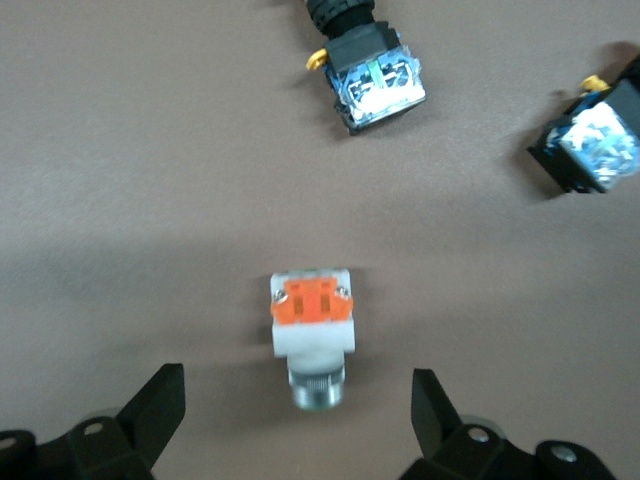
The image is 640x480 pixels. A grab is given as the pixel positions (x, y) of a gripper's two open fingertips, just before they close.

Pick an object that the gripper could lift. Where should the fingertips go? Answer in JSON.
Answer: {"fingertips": [[255, 335], [372, 327]]}

